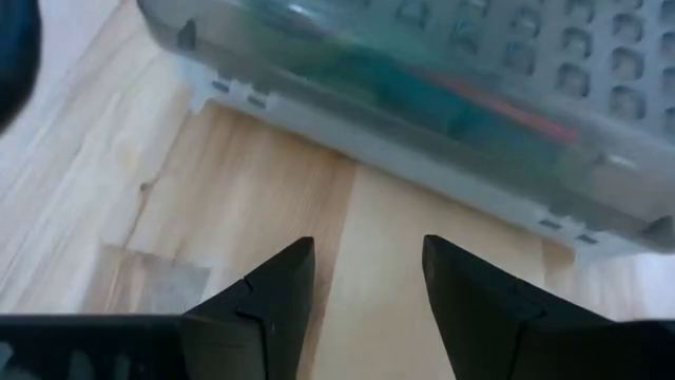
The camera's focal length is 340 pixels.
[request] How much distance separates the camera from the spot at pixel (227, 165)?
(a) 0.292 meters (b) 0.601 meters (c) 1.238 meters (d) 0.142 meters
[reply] d
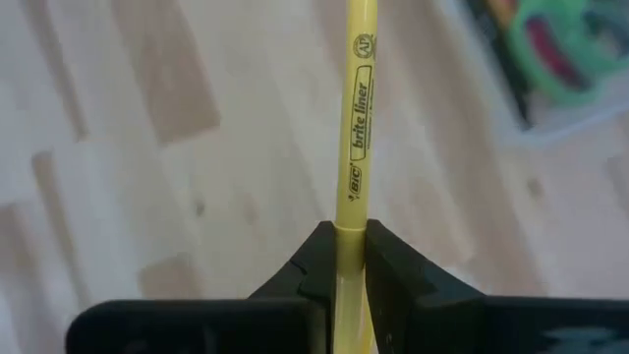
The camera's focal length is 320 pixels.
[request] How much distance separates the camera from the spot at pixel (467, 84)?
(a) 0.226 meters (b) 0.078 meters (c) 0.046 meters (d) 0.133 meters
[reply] a
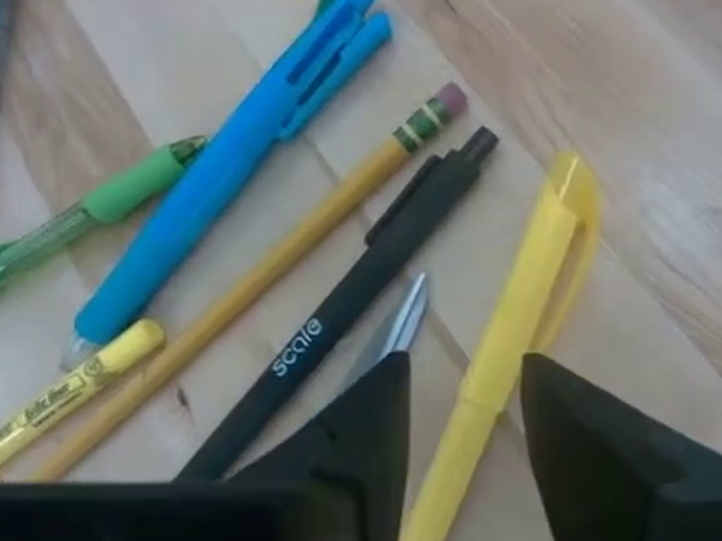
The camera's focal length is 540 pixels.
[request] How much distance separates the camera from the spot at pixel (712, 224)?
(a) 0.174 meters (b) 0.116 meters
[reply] b
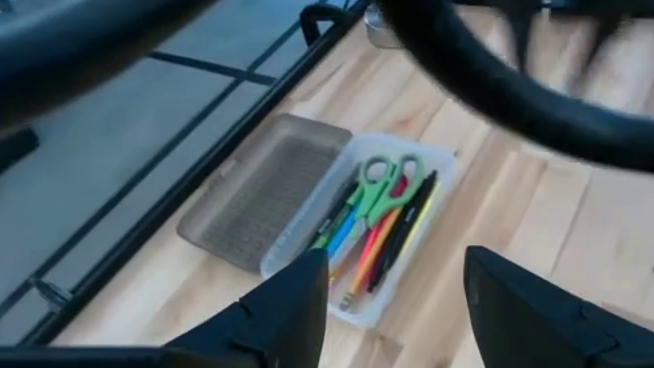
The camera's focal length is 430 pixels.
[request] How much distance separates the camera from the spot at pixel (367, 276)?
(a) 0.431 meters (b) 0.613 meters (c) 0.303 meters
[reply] a
